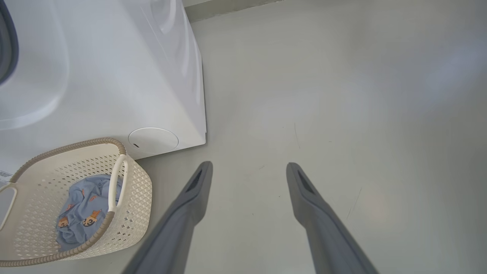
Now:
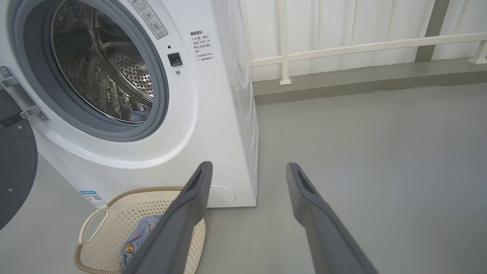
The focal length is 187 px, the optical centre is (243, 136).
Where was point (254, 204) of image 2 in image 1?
[203, 142]
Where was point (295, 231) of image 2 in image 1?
[253, 161]
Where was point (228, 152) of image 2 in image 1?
[140, 78]
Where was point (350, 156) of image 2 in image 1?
[309, 68]
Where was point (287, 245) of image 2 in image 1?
[245, 177]
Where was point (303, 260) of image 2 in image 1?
[264, 189]
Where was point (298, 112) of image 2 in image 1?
[248, 24]
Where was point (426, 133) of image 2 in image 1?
[388, 32]
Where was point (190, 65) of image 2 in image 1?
out of view
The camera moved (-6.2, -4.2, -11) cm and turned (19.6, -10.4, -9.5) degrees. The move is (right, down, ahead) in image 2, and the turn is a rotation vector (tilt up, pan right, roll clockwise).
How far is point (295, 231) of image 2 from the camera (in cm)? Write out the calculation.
Same point in image 1: (253, 161)
Lens distortion: small
Without the rotation = (253, 161) rotated by (-19.6, 10.4, 9.5) degrees = (280, 238)
Parallax in x = 280 - 295 = -15 px
Pixels from centre = 280 - 243 = 37 px
Depth = (focal length * move right - pixels from centre * move ahead) / parallax = (187 * (-6.2) - 37 * (-11)) / (-15) = (-1159.4 - (-407)) / (-15) = -752.4 / (-15) = 50.2 cm
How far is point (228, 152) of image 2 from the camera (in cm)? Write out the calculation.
Same point in image 1: (140, 78)
Lens distortion: small
Without the rotation = (140, 78) rotated by (-19.6, 10.4, 9.5) degrees = (189, 134)
Parallax in x = 189 - 228 = -39 px
Pixels from centre = 189 - 243 = -54 px
Depth = (focal length * move right - pixels from centre * move ahead) / parallax = (187 * (-6.2) - (-54) * (-11)) / (-39) = (-1159.4 - 594) / (-39) = -1753.4 / (-39) = 45.0 cm
